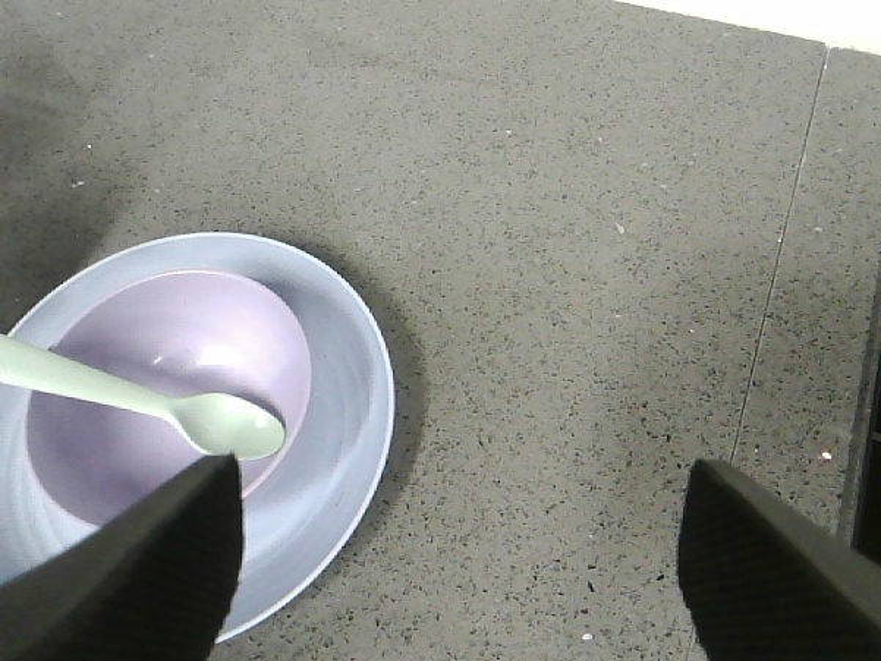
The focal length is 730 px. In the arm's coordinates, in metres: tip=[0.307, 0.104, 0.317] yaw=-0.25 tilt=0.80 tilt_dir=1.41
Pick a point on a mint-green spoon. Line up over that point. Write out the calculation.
Mint-green spoon: pixel (220, 424)
Where the gripper would land: (507, 615)
Offset right in the image ≈ -0.146 m
Offset up in the image ≈ 0.091 m
Image right, in the arm's axes = (cos(yaw), sin(yaw)) = (cos(-0.25), sin(-0.25)) = (0.969, -0.247)
Image up, in the arm's axes = (-sin(yaw), cos(yaw)) = (0.247, 0.969)
Move = offset right * image right + offset up * image up = -0.146 * (0.969, -0.247) + 0.091 * (0.247, 0.969) = (-0.119, 0.124) m
Target = tip + move = (0.307, 0.104) + (-0.119, 0.124) = (0.188, 0.228) m
Length of the move = sqrt((-0.119)^2 + 0.124^2) = 0.172 m
Lined up before moving (within 0.02 m)? 0.172 >= 0.02, so no
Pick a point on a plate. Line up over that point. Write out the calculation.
Plate: pixel (330, 469)
Where the gripper would land: (507, 615)
Offset right in the image ≈ -0.091 m
Offset up in the image ≈ 0.070 m
Image right, in the arm's axes = (cos(yaw), sin(yaw)) = (cos(-0.25), sin(-0.25)) = (0.969, -0.247)
Image up, in the arm's axes = (-sin(yaw), cos(yaw)) = (0.247, 0.969)
Move = offset right * image right + offset up * image up = -0.091 * (0.969, -0.247) + 0.070 * (0.247, 0.969) = (-0.071, 0.090) m
Target = tip + move = (0.307, 0.104) + (-0.071, 0.090) = (0.236, 0.194) m
Length of the move = sqrt((-0.071)^2 + 0.090^2) = 0.115 m
Lined up before moving (within 0.02 m)? 0.115 >= 0.02, so no
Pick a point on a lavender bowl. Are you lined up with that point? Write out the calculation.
Lavender bowl: pixel (183, 333)
Where the gripper would land: (507, 615)
Offset right in the image ≈ -0.177 m
Offset up in the image ≈ 0.145 m
Image right, in the arm's axes = (cos(yaw), sin(yaw)) = (cos(-0.25), sin(-0.25)) = (0.969, -0.247)
Image up, in the arm's axes = (-sin(yaw), cos(yaw)) = (0.247, 0.969)
Move = offset right * image right + offset up * image up = -0.177 * (0.969, -0.247) + 0.145 * (0.247, 0.969) = (-0.136, 0.184) m
Target = tip + move = (0.307, 0.104) + (-0.136, 0.184) = (0.171, 0.288) m
Length of the move = sqrt((-0.136)^2 + 0.184^2) = 0.229 m
Lined up (within 0.02 m)? 0.229 >= 0.02, so no
